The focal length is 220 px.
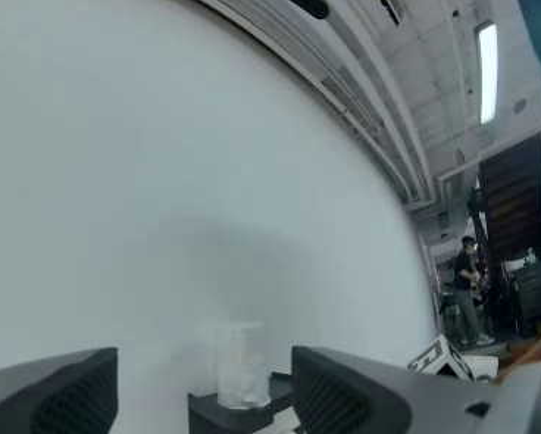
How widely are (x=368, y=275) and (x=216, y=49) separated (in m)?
1.061

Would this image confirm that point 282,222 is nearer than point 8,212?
No

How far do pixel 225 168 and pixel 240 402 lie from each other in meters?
0.411

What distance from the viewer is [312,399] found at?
0.223ft

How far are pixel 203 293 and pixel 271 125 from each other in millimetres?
608

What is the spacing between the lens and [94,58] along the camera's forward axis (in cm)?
31.0

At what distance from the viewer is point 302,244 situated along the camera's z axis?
57.5 centimetres

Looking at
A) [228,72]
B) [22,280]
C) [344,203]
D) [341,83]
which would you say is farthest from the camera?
[341,83]

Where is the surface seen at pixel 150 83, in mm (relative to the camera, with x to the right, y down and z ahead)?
(-237, -299, 396)

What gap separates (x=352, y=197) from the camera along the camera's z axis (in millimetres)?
1122

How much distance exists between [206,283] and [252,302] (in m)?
0.101

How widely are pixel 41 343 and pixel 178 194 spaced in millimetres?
283

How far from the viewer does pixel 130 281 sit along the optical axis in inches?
8.94

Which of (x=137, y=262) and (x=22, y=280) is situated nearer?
(x=22, y=280)

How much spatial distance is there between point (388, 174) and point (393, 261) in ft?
5.050

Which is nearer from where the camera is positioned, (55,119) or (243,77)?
(55,119)

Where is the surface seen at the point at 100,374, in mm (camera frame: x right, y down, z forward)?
(-57, 57, 51)

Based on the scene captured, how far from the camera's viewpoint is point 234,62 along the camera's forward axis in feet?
2.542

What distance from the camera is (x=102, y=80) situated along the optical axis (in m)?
0.305

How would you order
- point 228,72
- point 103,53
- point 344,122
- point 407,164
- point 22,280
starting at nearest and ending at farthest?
point 22,280 < point 103,53 < point 228,72 < point 344,122 < point 407,164

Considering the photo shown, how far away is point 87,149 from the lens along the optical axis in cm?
24.3

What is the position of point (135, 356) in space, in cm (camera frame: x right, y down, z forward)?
(-15.0, 16.6, 19.5)

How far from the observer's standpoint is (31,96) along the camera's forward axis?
7.60 inches
